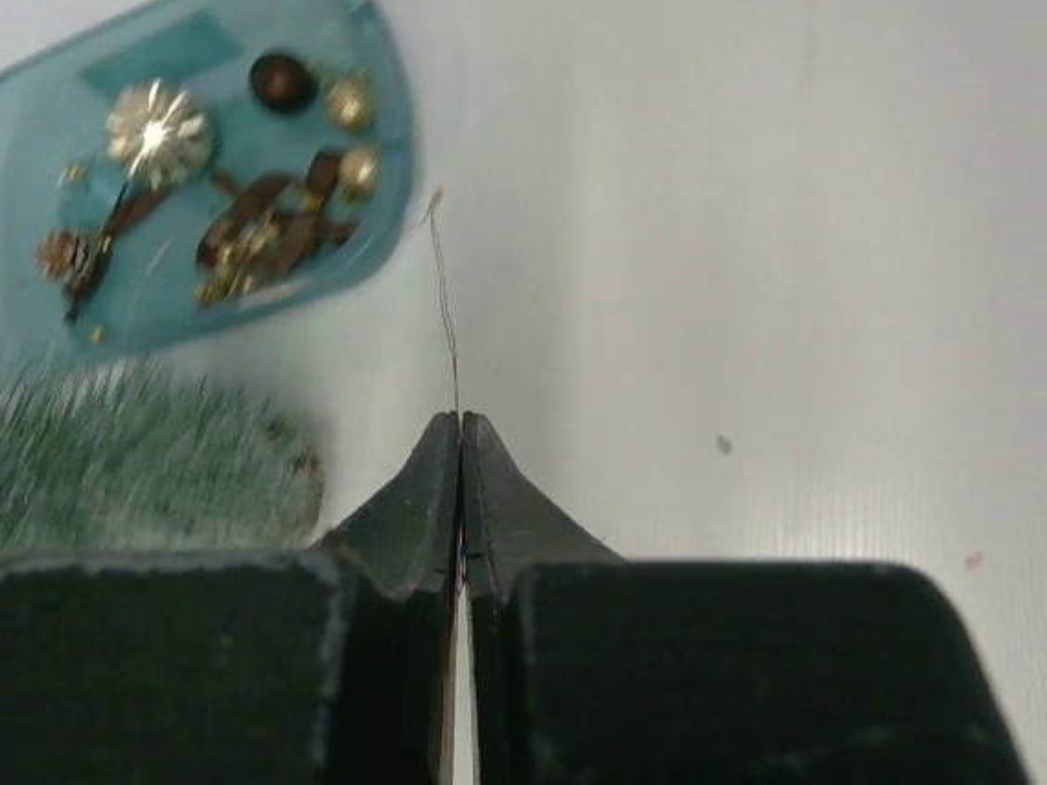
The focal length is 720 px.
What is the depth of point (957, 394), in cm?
39.3
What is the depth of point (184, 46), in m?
0.54
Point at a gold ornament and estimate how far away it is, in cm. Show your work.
Pixel: (350, 96)
Edge pixels: (342, 78), (358, 131)
Apparent size = √((358 - 342)² + (131 - 78)²) = 55 px
True size ≈ 3.9 cm
Distance = focal length · true size / apparent size = 720 · 3.9 / 55 = 51.1 cm
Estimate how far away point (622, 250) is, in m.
0.46
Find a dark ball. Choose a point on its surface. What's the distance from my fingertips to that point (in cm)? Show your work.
Where the fingertips would meet: at (460, 429), depth ≈ 14.9 cm
Dark ball: at (284, 85), depth ≈ 52.2 cm
Forward = object depth - fingertip depth = 52.2 - 14.9 = 37.3 cm
Right of the fingertips ≈ -13.1 cm
Down from the fingertips ≈ -20.8 cm
Distance = √(forward² + right² + down²) = √(37.3² + (-13.1)² + (-20.8)²) = 44.7 cm
